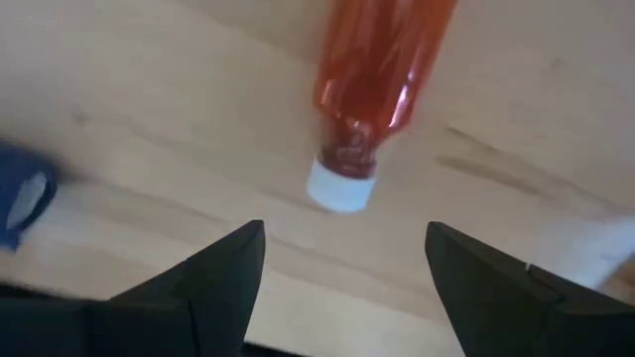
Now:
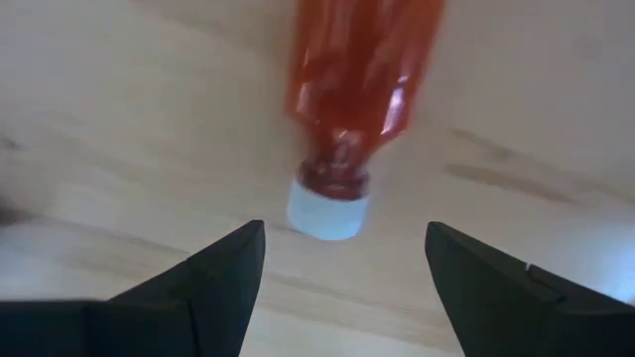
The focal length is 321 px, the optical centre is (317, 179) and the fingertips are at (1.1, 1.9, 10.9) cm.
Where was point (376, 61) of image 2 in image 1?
[389, 61]
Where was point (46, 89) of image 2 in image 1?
[112, 75]
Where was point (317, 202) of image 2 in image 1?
[333, 179]
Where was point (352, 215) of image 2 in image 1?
[361, 192]
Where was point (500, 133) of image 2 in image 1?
[486, 132]
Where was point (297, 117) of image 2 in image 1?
[321, 108]
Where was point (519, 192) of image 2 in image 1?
[499, 184]
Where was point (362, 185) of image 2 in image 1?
[370, 168]
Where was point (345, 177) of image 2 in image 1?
[358, 160]
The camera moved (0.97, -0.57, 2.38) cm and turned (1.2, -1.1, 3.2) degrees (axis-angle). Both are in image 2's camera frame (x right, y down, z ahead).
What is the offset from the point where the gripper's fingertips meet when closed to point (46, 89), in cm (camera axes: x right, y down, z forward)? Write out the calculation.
Same point in image 1: (112, 75)
Lens distortion: small
Corrected for the turn = (112, 75) rotated by (-1.2, 1.1, -3.2) degrees = (117, 95)
Parallax in x = 117 - 46 = 71 px
Pixels from centre = 117 - 317 = -200 px
Depth = (focal length * move right - pixels from centre * move ahead) / parallax = (321 * 0.97 - (-200) * 2.38) / 71 = (311.37 - (-476)) / 71 = 787.37 / 71 = 11.1 cm
Right of the camera = (x - centre x) * depth / focal length = (46 - 317) * 11.1 / 321 = -9.4 cm
Down from the camera = (y - centre y) * depth / focal length = (89 - 179) * 11.1 / 321 = -3.1 cm
From the fingertips = (right, down, depth) - fingertips = (-9.4, -3.1, 11.1) - (1.1, 1.9, 10.9) = (-10.5, -5.0, 0.2) cm
Between the fingers? no
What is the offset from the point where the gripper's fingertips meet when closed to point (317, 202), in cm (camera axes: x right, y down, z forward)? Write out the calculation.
Same point in image 1: (333, 179)
Lens distortion: small
Corrected for the turn = (333, 179) rotated by (-1.2, 1.1, -3.2) degrees = (339, 185)
Parallax in x = 339 - 317 = 22 px
Pixels from centre = 339 - 317 = 22 px
Depth = (focal length * move right - pixels from centre * move ahead) / parallax = (321 * 0.97 - 22 * 2.38) / 22 = (311.37 - 52.36) / 22 = 259.01 / 22 = 11.8 cm
Right of the camera = (x - centre x) * depth / focal length = (317 - 317) * 11.8 / 321 = 0.0 cm
Down from the camera = (y - centre y) * depth / focal length = (202 - 179) * 11.8 / 321 = 0.8 cm
From the fingertips = (right, down, depth) - fingertips = (0.0, 0.8, 11.8) - (1.1, 1.9, 10.9) = (-1.1, -1.1, 0.9) cm
Between the fingers? maybe
